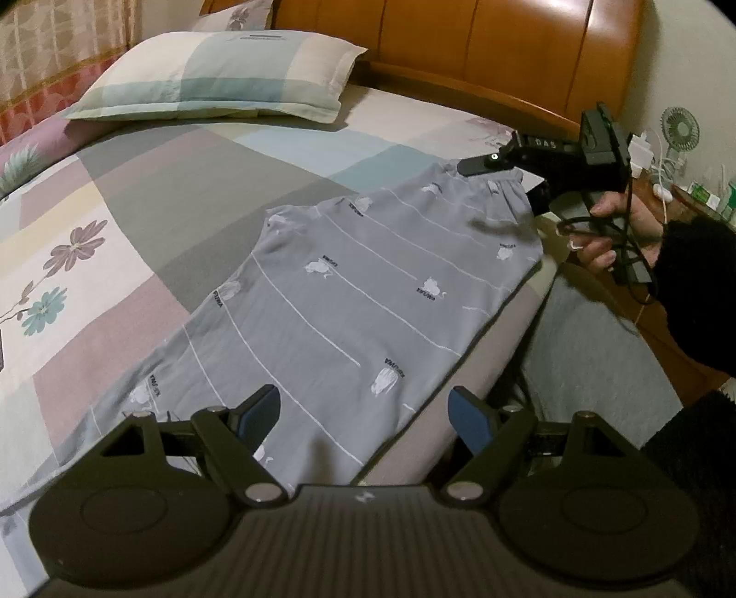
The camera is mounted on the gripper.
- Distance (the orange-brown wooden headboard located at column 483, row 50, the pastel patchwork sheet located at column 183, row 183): 694 millimetres.
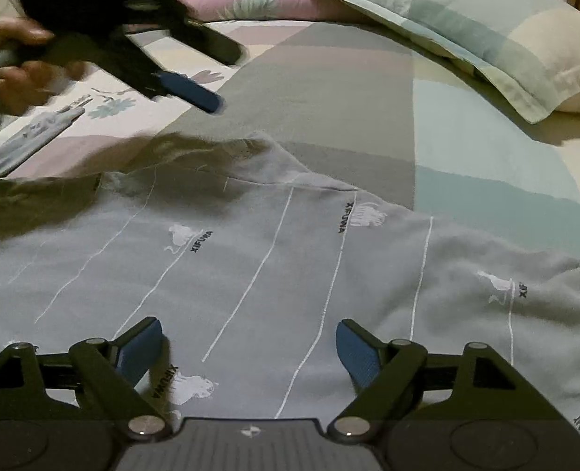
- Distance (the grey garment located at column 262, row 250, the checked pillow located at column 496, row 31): 443 millimetres.
